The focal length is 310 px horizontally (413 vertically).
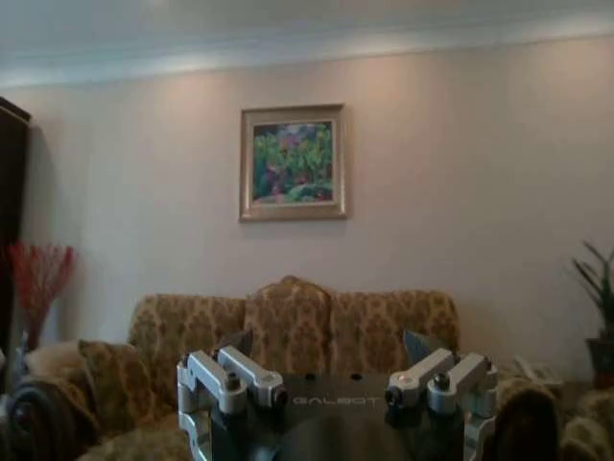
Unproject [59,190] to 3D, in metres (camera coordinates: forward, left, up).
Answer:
(2.464, 1.983, 0.277)

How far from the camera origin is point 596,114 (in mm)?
2150

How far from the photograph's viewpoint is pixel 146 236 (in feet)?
7.711

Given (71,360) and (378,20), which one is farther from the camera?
(378,20)

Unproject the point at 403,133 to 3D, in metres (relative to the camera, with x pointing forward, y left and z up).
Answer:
(2.265, -0.685, 0.567)

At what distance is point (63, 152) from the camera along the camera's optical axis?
2.504 meters

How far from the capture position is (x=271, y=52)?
2.432 metres

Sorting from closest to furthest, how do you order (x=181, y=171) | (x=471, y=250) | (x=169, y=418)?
(x=169, y=418) → (x=471, y=250) → (x=181, y=171)

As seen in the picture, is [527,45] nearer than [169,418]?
No

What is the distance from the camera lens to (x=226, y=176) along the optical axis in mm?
2351

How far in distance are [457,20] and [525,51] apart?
0.523 meters

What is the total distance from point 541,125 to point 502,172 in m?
0.385

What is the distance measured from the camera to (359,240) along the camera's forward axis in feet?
7.220

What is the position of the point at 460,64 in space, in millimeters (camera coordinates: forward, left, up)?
(2289, -1114, 953)

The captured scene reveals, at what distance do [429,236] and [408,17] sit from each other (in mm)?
1226

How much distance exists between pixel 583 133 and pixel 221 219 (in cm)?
260.0

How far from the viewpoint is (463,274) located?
2097 mm

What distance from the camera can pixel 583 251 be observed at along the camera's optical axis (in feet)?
6.716

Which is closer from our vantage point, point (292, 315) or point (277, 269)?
point (292, 315)

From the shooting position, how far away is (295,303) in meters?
1.905

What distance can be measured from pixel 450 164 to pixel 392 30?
86.7 cm

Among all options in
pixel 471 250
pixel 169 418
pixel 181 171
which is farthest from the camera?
pixel 181 171

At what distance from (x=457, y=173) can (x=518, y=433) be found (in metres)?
1.398
